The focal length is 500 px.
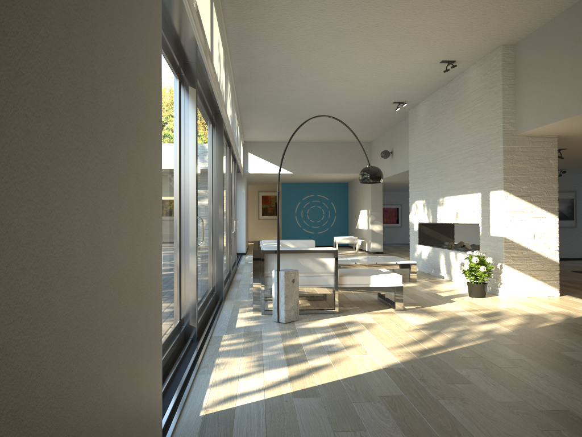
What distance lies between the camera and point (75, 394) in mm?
1082

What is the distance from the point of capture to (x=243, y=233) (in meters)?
13.5

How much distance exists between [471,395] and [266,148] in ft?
37.2

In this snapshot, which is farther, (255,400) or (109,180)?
(255,400)

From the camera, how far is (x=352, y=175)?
14433mm

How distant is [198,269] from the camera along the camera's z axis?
14.7 ft

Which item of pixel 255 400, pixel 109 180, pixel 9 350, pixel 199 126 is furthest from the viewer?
pixel 199 126

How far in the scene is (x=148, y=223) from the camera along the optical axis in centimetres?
181

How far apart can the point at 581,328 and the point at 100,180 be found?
4.41 m

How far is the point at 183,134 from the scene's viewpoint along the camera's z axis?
13.2ft

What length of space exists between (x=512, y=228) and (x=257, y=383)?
14.2 feet

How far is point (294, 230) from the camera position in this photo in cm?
1707

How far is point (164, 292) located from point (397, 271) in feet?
21.3

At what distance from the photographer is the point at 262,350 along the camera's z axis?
366 cm

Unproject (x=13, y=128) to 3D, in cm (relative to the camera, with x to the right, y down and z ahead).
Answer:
(-45, -13, 81)

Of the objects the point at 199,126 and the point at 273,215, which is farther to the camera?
the point at 273,215

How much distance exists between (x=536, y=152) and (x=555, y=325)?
8.13 ft

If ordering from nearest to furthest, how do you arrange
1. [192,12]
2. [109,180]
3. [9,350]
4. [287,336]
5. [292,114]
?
[9,350] < [109,180] < [192,12] < [287,336] < [292,114]

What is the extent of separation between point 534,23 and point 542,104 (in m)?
0.87

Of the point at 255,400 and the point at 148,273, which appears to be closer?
the point at 148,273

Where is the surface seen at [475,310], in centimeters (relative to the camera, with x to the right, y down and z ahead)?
(191, 102, 522)

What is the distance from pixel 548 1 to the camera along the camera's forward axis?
16.1 feet

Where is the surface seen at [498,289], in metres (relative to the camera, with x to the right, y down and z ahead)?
(2.56, 0.95, 6.22)
